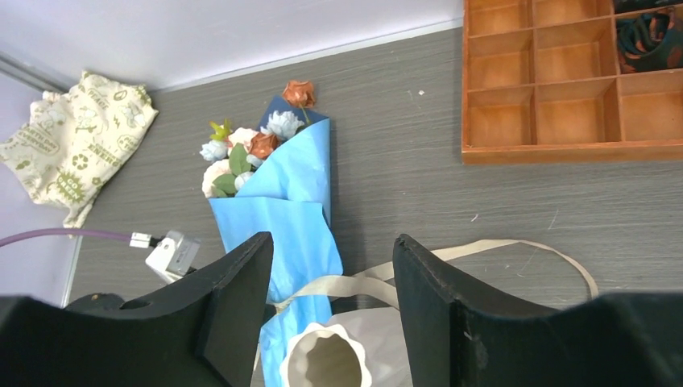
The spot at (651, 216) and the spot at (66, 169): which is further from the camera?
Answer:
The spot at (66, 169)
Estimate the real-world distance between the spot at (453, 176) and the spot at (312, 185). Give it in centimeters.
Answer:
19.8 centimeters
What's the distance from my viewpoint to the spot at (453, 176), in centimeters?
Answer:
48.8 centimeters
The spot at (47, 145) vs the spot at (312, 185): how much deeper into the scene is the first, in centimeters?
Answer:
19.5 centimeters
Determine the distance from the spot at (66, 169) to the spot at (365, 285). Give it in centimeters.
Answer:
63.6 centimeters
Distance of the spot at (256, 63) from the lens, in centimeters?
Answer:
67.7 centimeters
